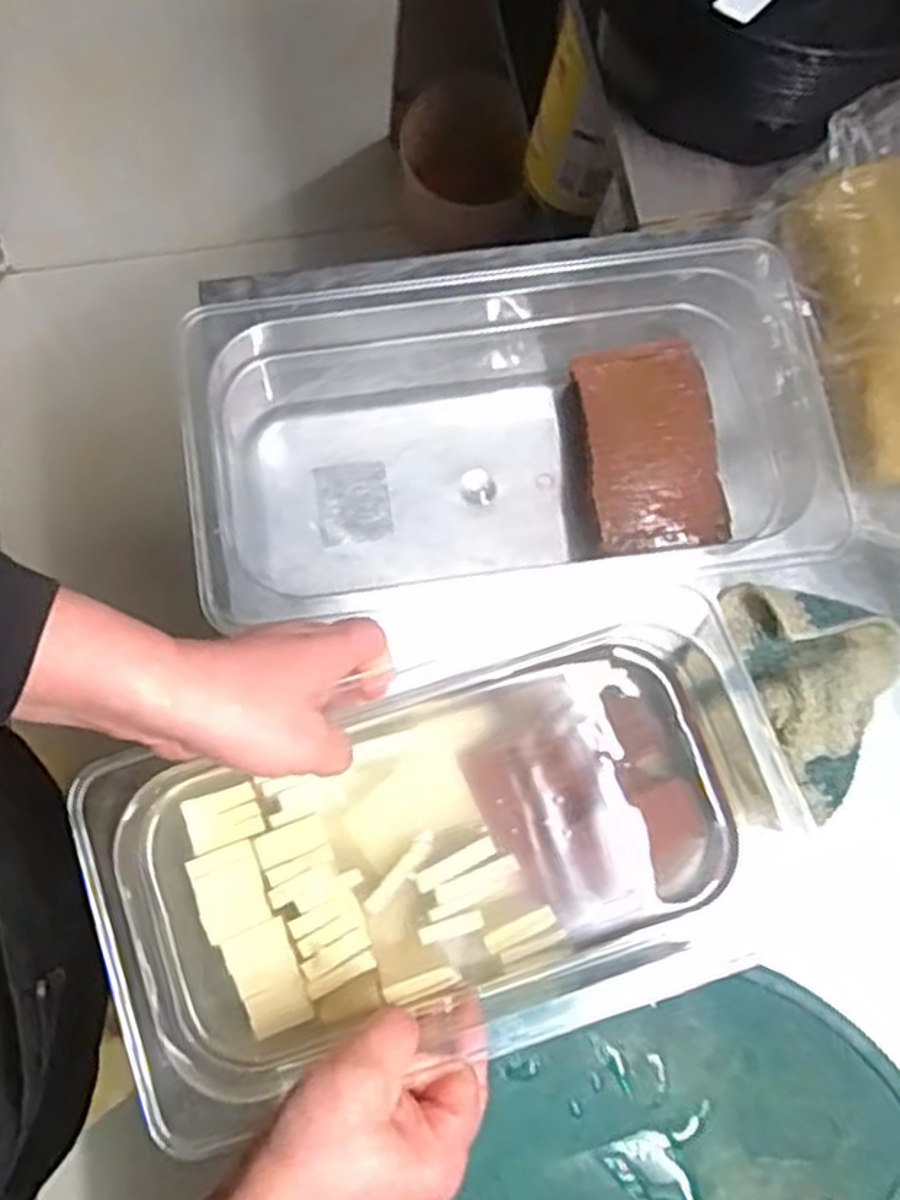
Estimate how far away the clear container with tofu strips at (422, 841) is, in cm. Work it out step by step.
Edges: (108, 985), (794, 778)
Physical span ~ 35.1 cm
Span in the image = sqrt((794 - 108)**2 + (985 - 778)**2) = 717 px
Focal length ~ 940 px
Depth = focal length * physical span / span in the image = 940 * 35.1 / 717 = 46.0 cm
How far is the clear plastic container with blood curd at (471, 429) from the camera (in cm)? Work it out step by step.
Edges: (184, 480), (829, 407)
Physical span ~ 36.1 cm
Span in the image = sqrt((829 - 184)**2 + (480 - 407)**2) = 649 px
Depth = focal length * physical span / span in the image = 940 * 36.1 / 649 = 52.3 cm
